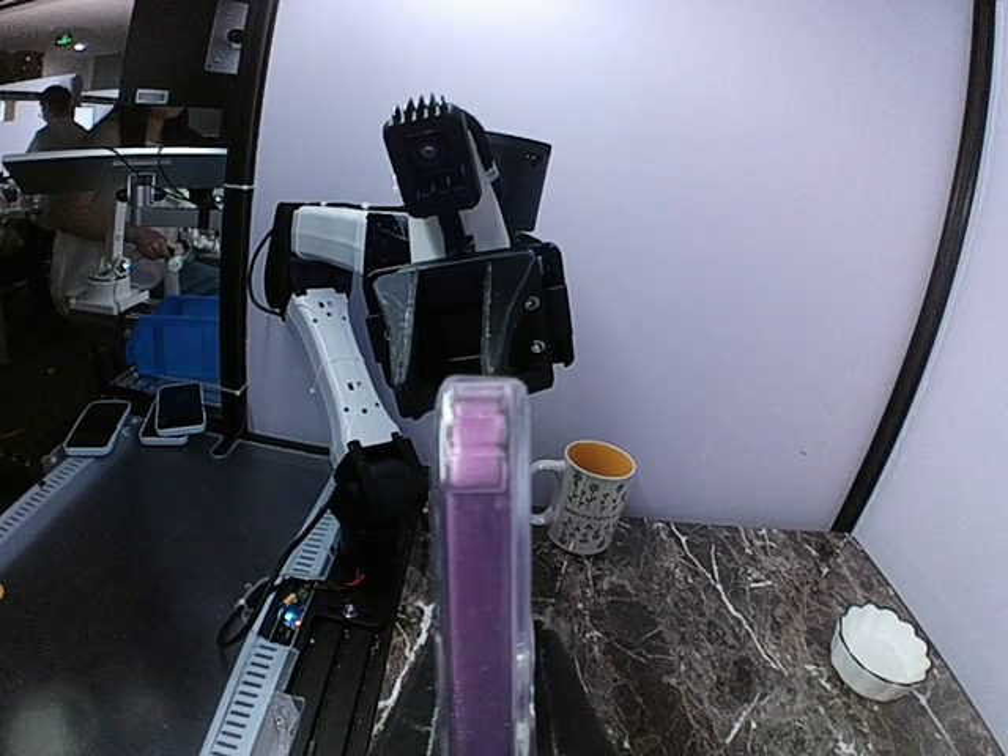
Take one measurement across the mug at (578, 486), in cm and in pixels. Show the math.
Real size ≈ 13.4 cm
Edge pixels: (559, 545), (593, 442)
Size in pixels = √((593 - 559)² + (545 - 442)²) = 108 px
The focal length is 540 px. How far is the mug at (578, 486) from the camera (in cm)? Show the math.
Depth = focal length · real size / size in pixels = 540 · 13.4 / 108 = 67.0 cm
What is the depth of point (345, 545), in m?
0.533
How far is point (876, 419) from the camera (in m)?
0.731
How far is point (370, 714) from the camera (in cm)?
38.5
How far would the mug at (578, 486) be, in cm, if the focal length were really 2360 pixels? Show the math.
Depth = focal length · real size / size in pixels = 2360 · 13.4 / 108 = 292.8 cm
